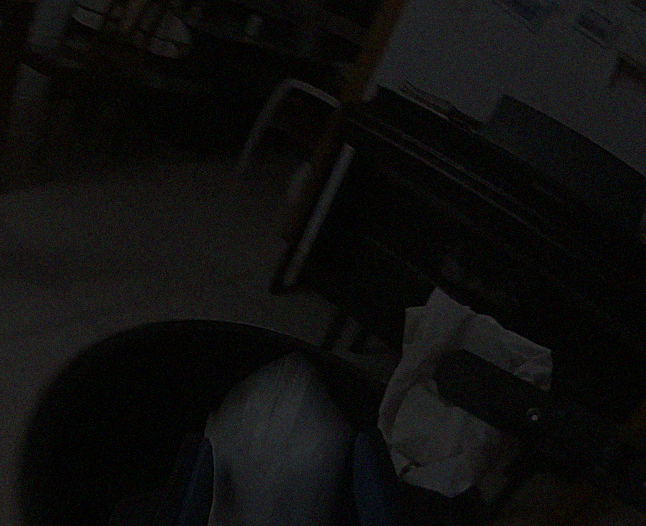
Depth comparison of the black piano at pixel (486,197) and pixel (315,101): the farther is pixel (315,101).
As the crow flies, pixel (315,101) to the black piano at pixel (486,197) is 1.73 m.
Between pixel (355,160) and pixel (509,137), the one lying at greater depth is pixel (355,160).
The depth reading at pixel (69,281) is 1.66 m.
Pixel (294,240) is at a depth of 2.17 m.
